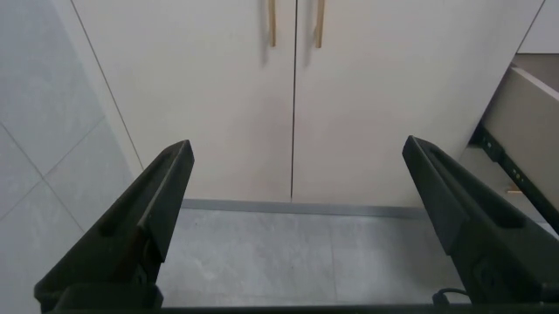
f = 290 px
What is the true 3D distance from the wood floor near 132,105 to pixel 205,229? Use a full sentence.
I can't answer that: there isn't a wood floor in the photo.
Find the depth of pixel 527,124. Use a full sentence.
The distance from the camera to pixel 527,124 is 52.8 centimeters.
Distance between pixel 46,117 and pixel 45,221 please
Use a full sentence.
The straight-line distance between pixel 46,117 and pixel 45,221 is 19.4 centimeters.
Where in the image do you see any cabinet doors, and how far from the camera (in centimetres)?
297,88, 62.0 centimeters
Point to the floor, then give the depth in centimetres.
289,253, 88.1 centimeters
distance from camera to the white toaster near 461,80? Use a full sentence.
This image doesn't seem to have a white toaster in it.
